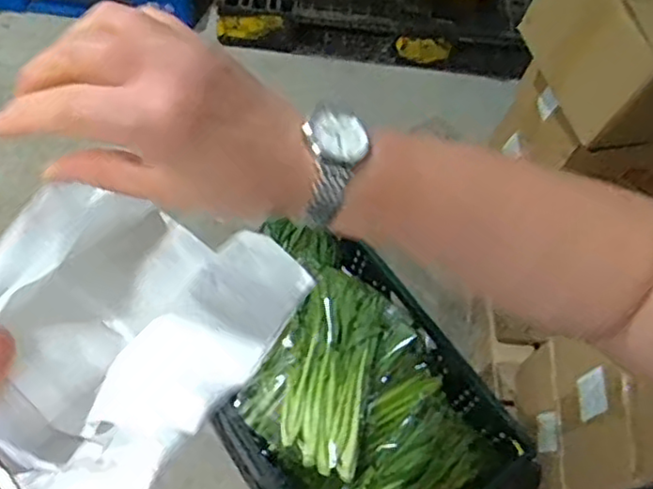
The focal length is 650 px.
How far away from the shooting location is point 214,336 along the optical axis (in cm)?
28.3

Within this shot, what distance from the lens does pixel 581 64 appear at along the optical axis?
1.407m

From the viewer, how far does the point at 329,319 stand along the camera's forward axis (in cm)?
117.0

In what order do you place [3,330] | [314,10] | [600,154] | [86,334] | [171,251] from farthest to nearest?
[314,10]
[600,154]
[171,251]
[86,334]
[3,330]

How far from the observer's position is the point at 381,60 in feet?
6.934

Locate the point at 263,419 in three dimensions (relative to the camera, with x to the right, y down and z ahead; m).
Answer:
(-0.120, 0.314, 1.192)

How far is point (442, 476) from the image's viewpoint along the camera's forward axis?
1.157 meters

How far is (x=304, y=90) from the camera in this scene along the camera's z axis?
2.019m

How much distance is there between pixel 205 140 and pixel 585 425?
958 mm

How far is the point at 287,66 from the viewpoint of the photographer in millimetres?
1967

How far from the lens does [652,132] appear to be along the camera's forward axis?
1.157m

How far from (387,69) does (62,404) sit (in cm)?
193.1

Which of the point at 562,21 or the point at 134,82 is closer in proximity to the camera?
the point at 134,82

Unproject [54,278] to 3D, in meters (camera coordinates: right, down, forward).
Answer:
(-0.131, 0.016, 0.303)

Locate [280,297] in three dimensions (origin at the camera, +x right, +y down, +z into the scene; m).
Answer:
(-0.023, 0.025, 0.310)

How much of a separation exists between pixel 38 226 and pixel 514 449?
1.042m

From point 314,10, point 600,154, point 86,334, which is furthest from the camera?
point 314,10

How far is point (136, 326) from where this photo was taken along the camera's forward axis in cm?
32.9

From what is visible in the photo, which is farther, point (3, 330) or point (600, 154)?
point (600, 154)

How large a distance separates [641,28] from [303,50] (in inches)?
43.65

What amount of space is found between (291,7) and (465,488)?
4.734 feet

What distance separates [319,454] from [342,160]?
3.006 ft

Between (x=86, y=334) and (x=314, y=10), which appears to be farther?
(x=314, y=10)
